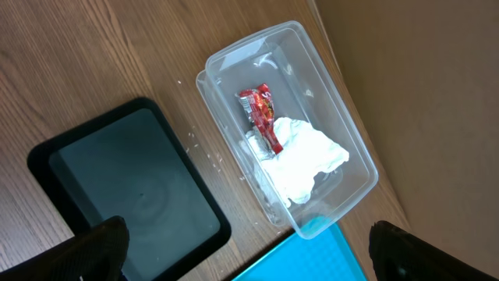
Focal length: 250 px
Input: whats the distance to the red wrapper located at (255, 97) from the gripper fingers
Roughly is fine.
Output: Estimated at 39 cm.
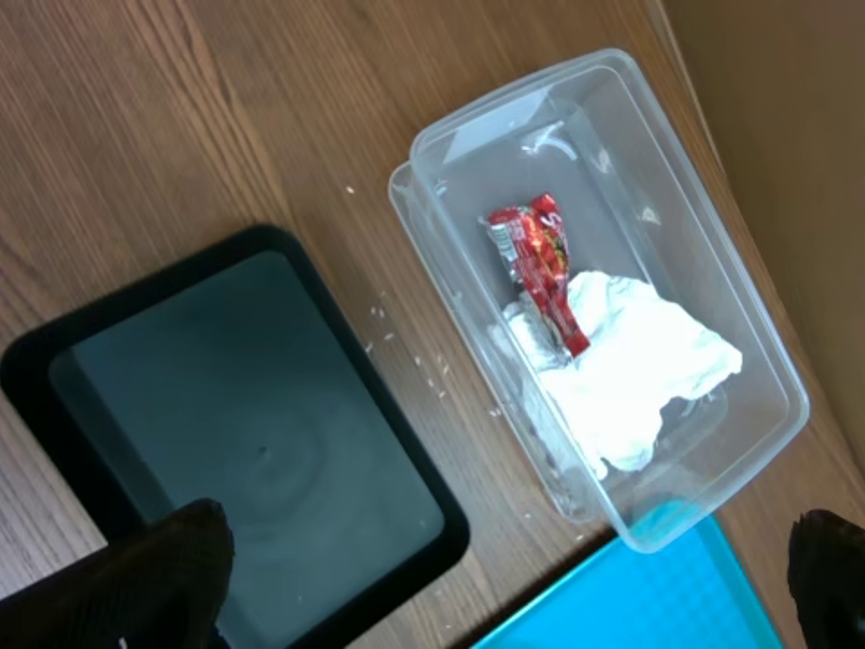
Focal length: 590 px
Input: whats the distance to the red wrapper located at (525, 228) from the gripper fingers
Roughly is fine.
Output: Estimated at 39 cm.
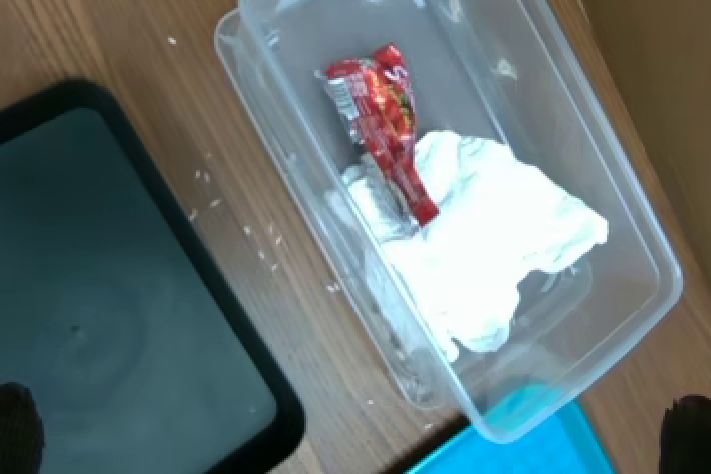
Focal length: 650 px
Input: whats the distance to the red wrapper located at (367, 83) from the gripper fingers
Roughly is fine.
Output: Estimated at 39 cm.
